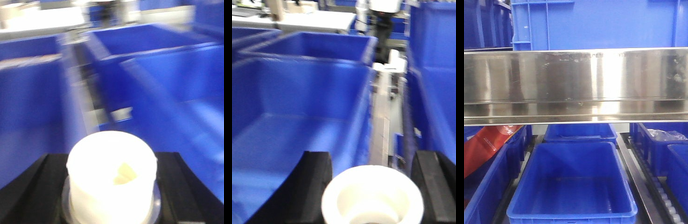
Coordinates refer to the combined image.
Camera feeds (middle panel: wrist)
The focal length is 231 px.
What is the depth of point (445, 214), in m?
0.07
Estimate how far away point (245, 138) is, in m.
0.55
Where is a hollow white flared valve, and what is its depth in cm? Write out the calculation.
Position in the image: (372, 199)
Edge pixels: (323, 194), (421, 194)
Size in the image = 421 − 323 = 98 px
Real size ≈ 3.6 cm
Distance from the camera = focal length × real size / size in the image = 231 × 3.6 / 98 = 8.5 cm
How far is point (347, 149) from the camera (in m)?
0.27
